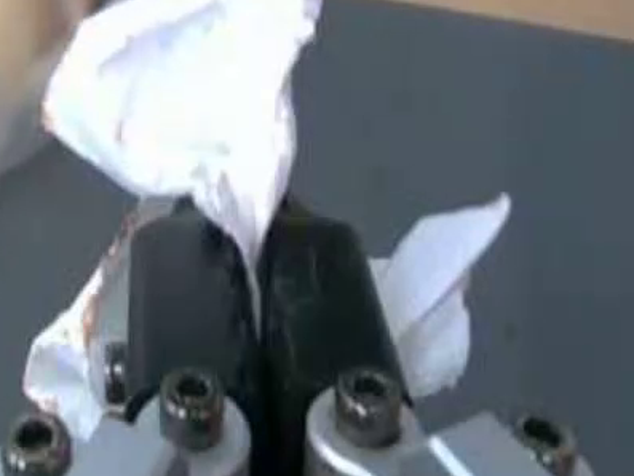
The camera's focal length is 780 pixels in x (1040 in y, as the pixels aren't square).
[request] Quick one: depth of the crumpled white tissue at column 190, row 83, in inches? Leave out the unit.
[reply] 5
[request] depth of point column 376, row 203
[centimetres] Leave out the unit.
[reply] 26
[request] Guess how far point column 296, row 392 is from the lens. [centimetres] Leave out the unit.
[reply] 10
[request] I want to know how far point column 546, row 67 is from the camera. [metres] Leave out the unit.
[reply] 0.31
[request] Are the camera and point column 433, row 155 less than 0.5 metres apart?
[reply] Yes.
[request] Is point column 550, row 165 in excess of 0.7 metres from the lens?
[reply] No.
